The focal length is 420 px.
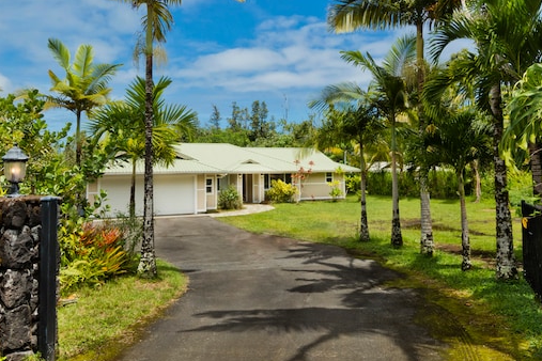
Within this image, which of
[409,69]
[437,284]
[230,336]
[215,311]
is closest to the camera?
[230,336]

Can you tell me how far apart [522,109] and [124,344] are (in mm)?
5509

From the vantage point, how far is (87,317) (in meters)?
6.72

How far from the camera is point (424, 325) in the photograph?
6.46 metres

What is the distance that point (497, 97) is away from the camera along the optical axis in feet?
27.4

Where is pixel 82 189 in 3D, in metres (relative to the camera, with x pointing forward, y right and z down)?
(7.11, -3.19, 0.15)

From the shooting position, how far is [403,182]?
33.2 m

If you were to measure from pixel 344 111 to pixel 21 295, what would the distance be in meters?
11.3

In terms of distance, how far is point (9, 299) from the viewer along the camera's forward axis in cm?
475

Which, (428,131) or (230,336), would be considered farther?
(428,131)

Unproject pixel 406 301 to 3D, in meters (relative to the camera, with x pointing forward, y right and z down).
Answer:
(7.82, 2.51, 2.25)

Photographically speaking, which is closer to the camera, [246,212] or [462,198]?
[462,198]

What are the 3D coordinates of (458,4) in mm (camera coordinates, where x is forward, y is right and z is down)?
(11181, 4996, -4697)

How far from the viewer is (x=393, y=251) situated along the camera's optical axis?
42.3ft

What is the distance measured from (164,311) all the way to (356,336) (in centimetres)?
347

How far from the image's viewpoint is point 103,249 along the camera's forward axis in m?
9.32

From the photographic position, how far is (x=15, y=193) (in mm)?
5295

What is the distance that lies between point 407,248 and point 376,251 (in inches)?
42.6

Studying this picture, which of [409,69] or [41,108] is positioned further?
[409,69]

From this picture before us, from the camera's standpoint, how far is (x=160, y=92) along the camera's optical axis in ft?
39.5

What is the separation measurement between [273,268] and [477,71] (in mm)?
6717

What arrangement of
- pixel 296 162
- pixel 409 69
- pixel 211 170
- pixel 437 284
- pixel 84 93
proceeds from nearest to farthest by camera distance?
pixel 437 284
pixel 409 69
pixel 84 93
pixel 211 170
pixel 296 162

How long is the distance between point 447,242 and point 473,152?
5851 mm
